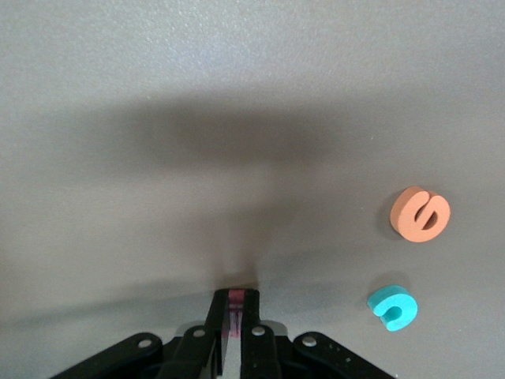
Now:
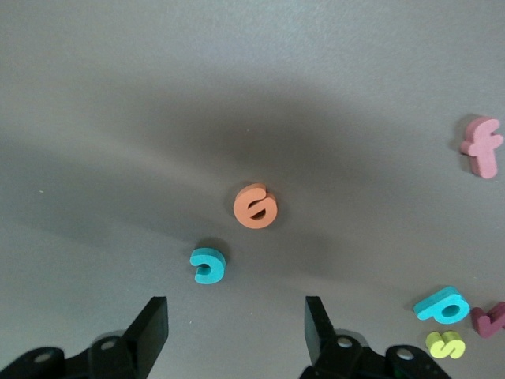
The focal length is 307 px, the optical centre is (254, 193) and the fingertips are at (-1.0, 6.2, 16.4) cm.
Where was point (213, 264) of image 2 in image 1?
[402, 302]
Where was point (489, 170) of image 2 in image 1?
out of view
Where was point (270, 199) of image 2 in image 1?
[436, 197]
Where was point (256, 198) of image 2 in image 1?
[419, 205]
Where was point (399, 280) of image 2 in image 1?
out of view
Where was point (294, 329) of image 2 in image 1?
out of view
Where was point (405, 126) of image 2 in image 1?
out of view
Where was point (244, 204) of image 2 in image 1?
[409, 218]
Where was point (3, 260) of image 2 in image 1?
out of view
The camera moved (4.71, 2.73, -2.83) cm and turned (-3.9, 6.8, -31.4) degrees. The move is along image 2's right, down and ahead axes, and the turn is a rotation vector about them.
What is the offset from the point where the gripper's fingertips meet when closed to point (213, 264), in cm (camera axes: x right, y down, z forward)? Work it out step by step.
Same point in image 1: (402, 302)
Lens distortion: small
Without the rotation = (402, 302) rotated by (3.9, -6.8, 31.4) degrees = (291, 324)
Parallax in x = 291 − 213 = 78 px
Pixels from centre = 291 − 254 = 37 px
Depth = (focal length × move right − pixels from centre × move ahead) ÷ parallax = (307 × 4.71 − 37 × (-2.83)) ÷ 78 = (1445.97 − (-104.71)) ÷ 78 = 1550.68 ÷ 78 = 19.9 cm
Right of the camera = (x − centre x) × depth ÷ focal length = (213 − 254) × 19.9 ÷ 307 = -2.7 cm
Down from the camera = (y − centre y) × depth ÷ focal length = (264 − 193) × 19.9 ÷ 307 = 4.6 cm
From the fingertips = (right, down, depth) − fingertips = (-2.7, 4.6, 19.9) − (-1.0, 6.2, 16.4) = (-1.7, -1.6, 3.5) cm
Would the fingertips close on that exact spot? no
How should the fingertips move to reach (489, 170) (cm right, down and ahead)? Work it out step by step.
Same point in image 1: out of view, so can't triangulate
Depth by eye ≈ 16.4 cm
Right of the camera = (x − centre x) × depth ÷ focal length = (489 − 254) × 16.4 ÷ 307 = 12.6 cm
Down from the camera = (y − centre y) × depth ÷ focal length = (170 − 193) × 16.4 ÷ 307 = -1.2 cm
From the fingertips = (right, down, depth) − fingertips = (12.6, -1.2, 16.4) − (-1.0, 6.2, 16.4) = (13.6, -7.4, 0.0) cm
Would the fingertips close on that exact spot? no
